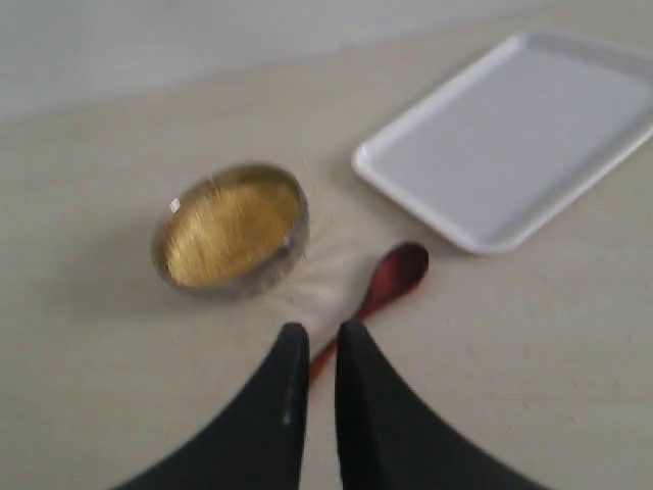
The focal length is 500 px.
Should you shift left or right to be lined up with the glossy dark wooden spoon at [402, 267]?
From what I can see, right.
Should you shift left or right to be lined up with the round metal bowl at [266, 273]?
From what I can see, left.
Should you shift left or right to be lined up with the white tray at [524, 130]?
From what I can see, right.
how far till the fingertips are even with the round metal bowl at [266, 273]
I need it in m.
Around 0.245 m forward.
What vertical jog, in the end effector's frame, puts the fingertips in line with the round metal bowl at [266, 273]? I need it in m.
Go 0.097 m down.
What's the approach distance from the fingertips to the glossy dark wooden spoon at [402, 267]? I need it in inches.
Looks like 10.0 in.
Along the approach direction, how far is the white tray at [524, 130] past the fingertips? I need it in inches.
The white tray at [524, 130]: 14.1 in.
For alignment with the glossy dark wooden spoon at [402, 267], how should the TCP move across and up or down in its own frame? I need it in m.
Go 0.065 m right and 0.098 m down.
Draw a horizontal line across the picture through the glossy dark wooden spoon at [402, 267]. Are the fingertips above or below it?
In the picture, the fingertips are below the glossy dark wooden spoon at [402, 267].
